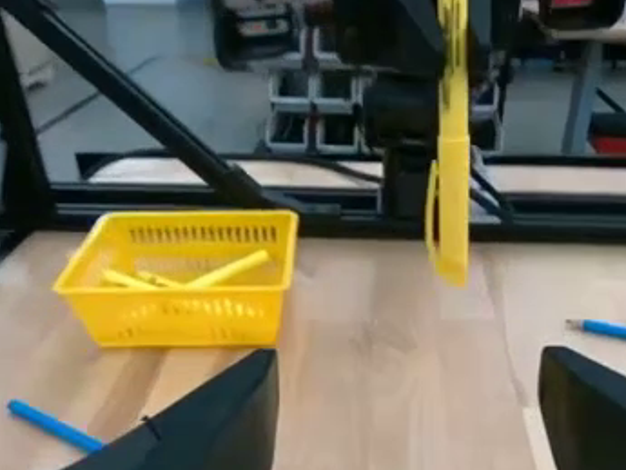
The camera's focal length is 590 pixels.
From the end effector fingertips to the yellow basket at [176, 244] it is 40 centimeters.
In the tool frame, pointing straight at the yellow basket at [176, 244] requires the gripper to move down.
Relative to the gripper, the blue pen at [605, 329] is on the right.
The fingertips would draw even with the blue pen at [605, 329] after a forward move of 29 centimeters.
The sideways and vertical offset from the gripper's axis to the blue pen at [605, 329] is 17 centimeters to the right and 13 centimeters down.
